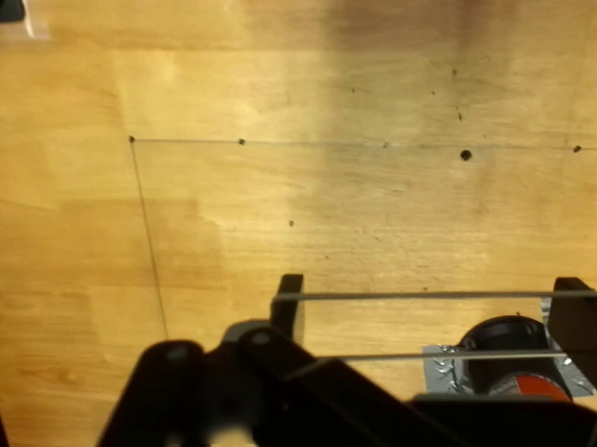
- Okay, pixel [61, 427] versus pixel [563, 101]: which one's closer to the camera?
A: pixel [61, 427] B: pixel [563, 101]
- B
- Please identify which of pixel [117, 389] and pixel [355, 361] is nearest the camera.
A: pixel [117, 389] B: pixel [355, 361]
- B
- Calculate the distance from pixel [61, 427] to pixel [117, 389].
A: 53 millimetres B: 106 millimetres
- B
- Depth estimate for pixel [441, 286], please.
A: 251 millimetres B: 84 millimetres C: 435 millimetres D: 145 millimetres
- C
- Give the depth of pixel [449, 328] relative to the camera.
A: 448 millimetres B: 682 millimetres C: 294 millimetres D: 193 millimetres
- A
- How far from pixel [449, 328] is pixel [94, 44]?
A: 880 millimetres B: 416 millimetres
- B
